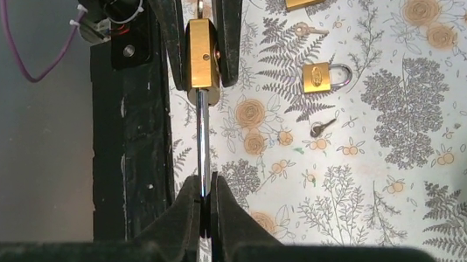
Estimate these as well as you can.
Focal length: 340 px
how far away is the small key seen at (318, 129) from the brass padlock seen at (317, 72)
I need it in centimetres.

Looks like 7.0 centimetres.

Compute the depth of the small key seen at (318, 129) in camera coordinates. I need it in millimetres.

It's 415 millimetres away.

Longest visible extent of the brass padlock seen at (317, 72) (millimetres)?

Roughly 59 millimetres at its longest.

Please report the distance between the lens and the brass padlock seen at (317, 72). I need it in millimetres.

Its depth is about 422 millimetres.

